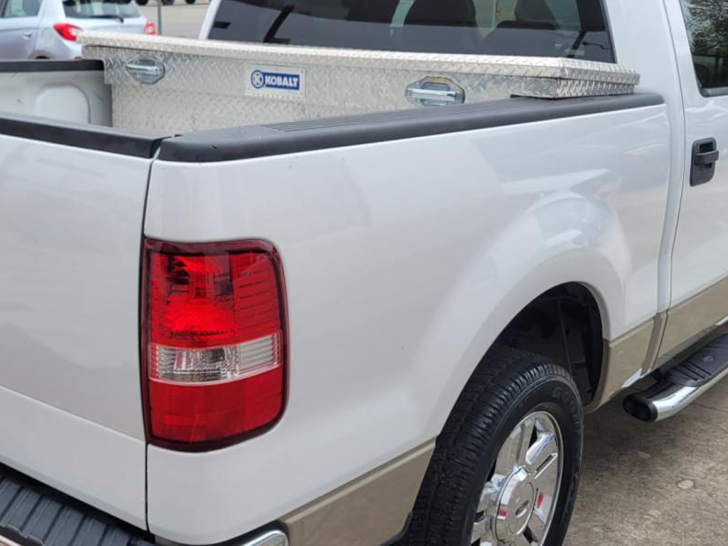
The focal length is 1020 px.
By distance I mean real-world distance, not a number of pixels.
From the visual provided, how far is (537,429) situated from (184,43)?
1.88 m

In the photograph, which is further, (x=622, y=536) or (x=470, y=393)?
(x=622, y=536)

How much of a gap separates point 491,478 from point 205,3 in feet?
139

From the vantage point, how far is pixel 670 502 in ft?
12.4

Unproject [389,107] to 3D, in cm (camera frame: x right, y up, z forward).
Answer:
(8, 54, 336)

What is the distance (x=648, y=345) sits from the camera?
337 cm

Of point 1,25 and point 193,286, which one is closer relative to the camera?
point 193,286

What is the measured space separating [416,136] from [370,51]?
1.56 m

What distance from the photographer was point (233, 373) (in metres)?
1.82

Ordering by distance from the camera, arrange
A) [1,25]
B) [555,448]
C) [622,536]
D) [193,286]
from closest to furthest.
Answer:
1. [193,286]
2. [555,448]
3. [622,536]
4. [1,25]

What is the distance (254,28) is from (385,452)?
2.40m

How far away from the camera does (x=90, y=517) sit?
197cm

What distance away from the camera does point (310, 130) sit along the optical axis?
1937mm

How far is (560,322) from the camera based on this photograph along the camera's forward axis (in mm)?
3105

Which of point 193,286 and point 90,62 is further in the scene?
point 90,62

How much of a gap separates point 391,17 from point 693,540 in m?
2.11

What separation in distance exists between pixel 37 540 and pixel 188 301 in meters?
0.59

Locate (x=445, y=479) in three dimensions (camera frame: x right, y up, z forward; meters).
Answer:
(0.19, -0.49, 2.43)

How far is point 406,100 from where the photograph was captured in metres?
3.32

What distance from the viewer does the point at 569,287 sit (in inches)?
113

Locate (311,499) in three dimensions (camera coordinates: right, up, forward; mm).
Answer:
(-106, -453, 2025)

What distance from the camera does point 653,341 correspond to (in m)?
3.40

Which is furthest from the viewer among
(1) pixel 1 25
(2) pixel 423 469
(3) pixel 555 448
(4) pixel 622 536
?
(1) pixel 1 25
